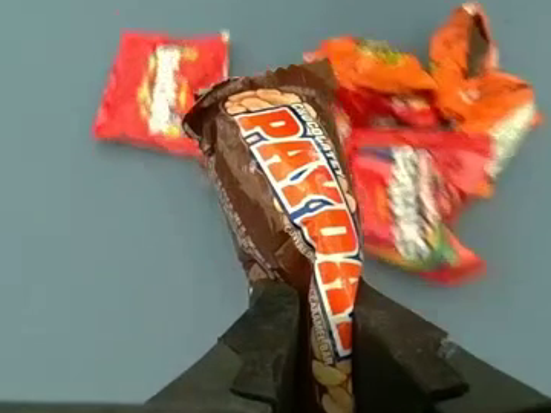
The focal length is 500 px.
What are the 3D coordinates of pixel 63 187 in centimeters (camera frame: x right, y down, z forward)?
(-12.1, -1.1, 28.1)

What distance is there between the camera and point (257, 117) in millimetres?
110

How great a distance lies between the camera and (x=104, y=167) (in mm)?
286

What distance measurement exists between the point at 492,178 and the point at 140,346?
21.5 cm

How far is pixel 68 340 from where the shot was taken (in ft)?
0.81

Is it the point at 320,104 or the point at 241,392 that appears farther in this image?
the point at 320,104

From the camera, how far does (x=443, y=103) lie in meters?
0.29

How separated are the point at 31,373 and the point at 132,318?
0.06 metres

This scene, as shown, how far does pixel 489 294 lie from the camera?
26.0 cm

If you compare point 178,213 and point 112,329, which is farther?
point 178,213

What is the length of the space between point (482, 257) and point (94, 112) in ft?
0.79

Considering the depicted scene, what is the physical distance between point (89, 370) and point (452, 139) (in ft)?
0.72

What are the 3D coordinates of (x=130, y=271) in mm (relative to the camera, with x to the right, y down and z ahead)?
(-77, 35, 262)

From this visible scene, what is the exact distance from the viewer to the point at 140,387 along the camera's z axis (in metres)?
0.24

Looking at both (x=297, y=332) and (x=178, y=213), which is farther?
(x=178, y=213)

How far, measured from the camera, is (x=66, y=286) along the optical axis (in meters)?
0.26

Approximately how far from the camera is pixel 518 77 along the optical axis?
1.027 ft

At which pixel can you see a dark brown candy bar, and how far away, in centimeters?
(291, 172), 10.3 centimeters
